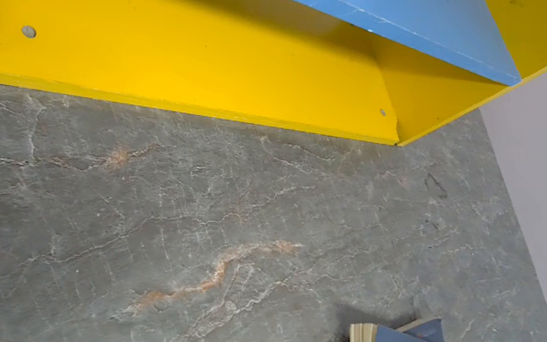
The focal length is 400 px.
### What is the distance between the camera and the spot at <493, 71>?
17.6 inches.

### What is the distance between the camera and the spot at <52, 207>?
9.4 inches.

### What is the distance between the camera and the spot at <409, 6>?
14.1 inches.

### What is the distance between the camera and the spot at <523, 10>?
19.3 inches.

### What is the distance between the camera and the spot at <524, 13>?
19.2 inches.

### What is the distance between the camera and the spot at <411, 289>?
18.7 inches.

